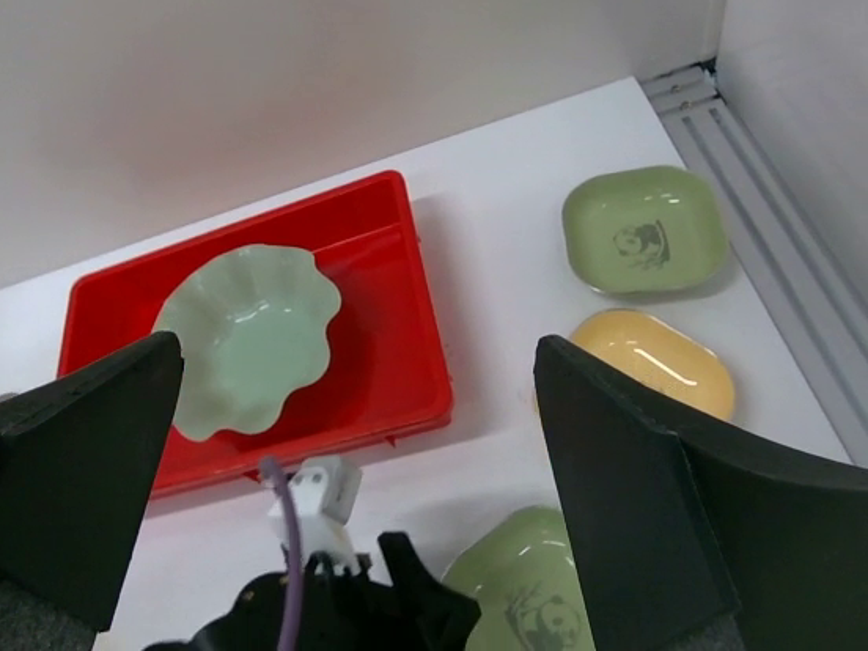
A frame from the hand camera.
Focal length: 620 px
Query: To slide the small green plate seen at (642, 227) toward the centre of the photo, which side of it should you push on, right or left?
Result: Right
Query: Which image half, left or right, should the arm drop a lid in so it shares a side with the small green plate seen at (642, 227)?
Result: Right
Query: Is a leftward sweep from the image centre the one that risks meeting the tan plate seen at (632, 340)?
Result: No
